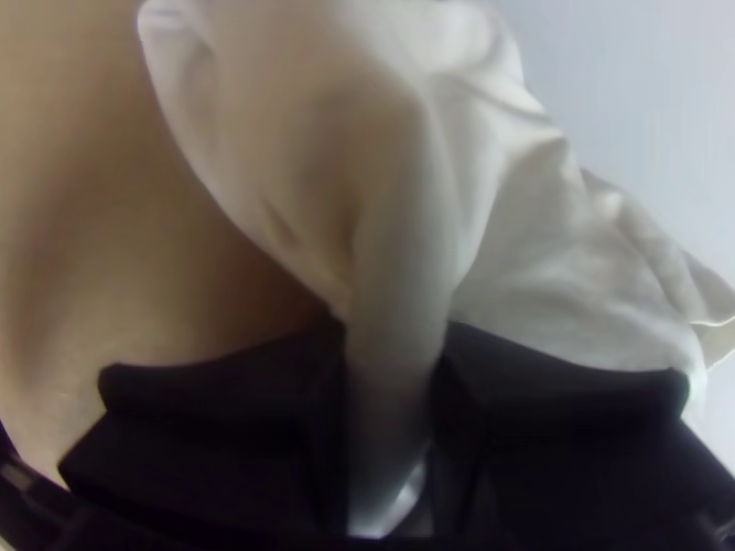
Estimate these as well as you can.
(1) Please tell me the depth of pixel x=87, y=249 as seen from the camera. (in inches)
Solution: 2.8in
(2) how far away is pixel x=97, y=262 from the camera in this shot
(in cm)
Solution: 7.2cm
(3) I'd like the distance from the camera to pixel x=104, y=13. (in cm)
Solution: 7.5cm
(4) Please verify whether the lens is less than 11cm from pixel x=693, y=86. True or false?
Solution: false
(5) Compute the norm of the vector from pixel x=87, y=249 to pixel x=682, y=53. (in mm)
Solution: 464mm
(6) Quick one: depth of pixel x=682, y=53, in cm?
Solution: 23.0cm
